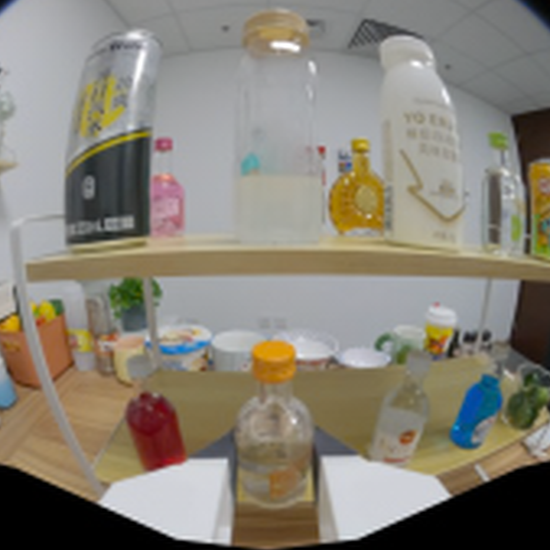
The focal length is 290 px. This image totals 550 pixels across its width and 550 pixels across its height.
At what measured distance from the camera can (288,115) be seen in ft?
0.392

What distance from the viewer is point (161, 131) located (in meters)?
1.783

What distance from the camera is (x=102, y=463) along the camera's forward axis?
16.2 cm

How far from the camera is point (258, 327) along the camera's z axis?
6.810ft

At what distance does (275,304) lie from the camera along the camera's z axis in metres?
2.050

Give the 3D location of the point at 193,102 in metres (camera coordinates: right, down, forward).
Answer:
(-0.584, -1.288, 1.754)

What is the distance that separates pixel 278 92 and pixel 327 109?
2.070 meters

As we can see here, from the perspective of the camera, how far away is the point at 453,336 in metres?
0.634

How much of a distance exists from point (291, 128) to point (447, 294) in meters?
2.463

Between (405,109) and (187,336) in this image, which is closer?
(405,109)

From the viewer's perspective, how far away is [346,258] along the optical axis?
0.393ft

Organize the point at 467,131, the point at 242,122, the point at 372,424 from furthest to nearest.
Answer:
the point at 467,131, the point at 372,424, the point at 242,122

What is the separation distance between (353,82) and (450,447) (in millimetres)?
2332

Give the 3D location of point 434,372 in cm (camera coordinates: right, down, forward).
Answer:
(21.3, 12.5, 31.8)

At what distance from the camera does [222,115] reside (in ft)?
5.867

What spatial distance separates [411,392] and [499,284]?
285.0 centimetres

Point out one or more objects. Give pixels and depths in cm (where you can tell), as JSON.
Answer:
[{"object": "glass jar", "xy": [278, 131]}, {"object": "wooden shelf", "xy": [310, 261], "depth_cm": 11.9}, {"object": "red bottle", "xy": [154, 431], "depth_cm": 15.5}, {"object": "clear bottle", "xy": [275, 447]}, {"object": "large can", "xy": [112, 141], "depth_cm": 11.9}, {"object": "blue bottle", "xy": [476, 411], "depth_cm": 17.0}]

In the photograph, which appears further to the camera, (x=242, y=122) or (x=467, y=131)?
(x=467, y=131)
